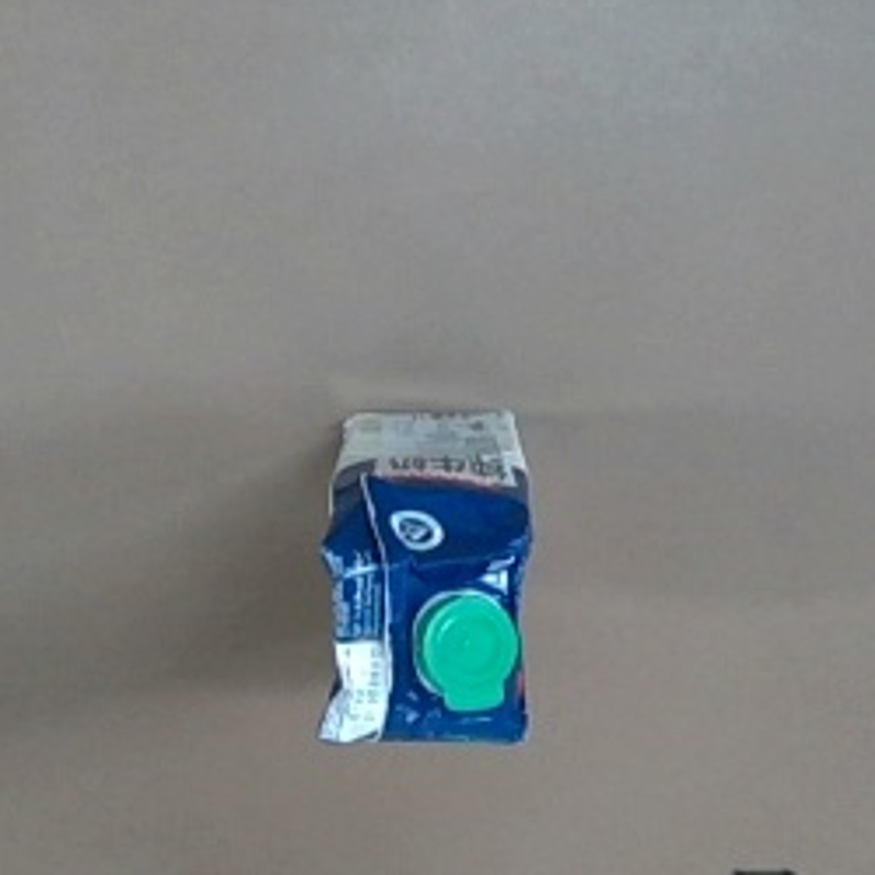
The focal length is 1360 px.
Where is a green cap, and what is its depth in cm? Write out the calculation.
Position in the image: (463, 635)
Edge pixels: (467, 593), (467, 708)
Size in the image = 708 - 593 = 115 px
Actual size ≈ 3.5 cm
Distance from the camera = focal length · actual size / size in the image = 1360 · 3.5 / 115 = 41.4 cm
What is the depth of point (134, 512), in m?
0.616
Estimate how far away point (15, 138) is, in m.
0.589
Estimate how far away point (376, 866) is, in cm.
64.4
